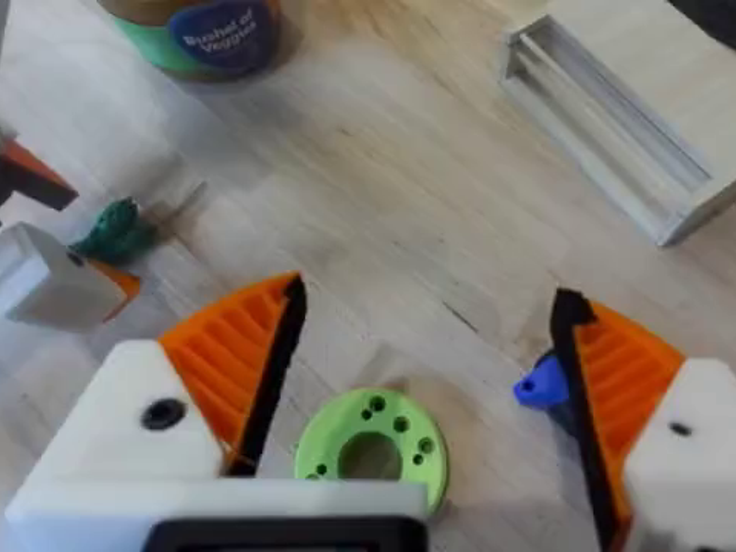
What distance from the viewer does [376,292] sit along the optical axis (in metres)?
0.39

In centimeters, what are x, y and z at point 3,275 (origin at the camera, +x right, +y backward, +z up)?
(-17.9, -29.4, 0.1)

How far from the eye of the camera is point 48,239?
1.031 feet

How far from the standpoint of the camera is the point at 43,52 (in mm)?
505

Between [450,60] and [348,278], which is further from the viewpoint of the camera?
[450,60]

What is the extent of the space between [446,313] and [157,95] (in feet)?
0.98

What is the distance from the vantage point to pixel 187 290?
40.4 cm

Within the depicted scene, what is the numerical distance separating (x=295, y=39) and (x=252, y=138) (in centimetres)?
10.4

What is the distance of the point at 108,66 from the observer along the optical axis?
1.611 feet

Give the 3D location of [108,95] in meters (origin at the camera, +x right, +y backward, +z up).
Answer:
(-0.212, -0.479, 0.149)

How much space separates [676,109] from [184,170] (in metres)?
0.35

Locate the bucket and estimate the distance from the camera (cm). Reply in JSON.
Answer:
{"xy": [195, 36], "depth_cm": 40.6}

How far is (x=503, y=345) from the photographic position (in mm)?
361

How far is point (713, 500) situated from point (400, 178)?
317 mm

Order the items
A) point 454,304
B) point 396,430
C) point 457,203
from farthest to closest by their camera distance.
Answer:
point 457,203, point 454,304, point 396,430

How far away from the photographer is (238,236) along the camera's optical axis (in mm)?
415

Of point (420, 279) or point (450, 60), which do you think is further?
point (450, 60)

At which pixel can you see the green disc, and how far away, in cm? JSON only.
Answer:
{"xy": [371, 450], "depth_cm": 34.6}

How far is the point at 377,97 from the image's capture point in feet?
1.47
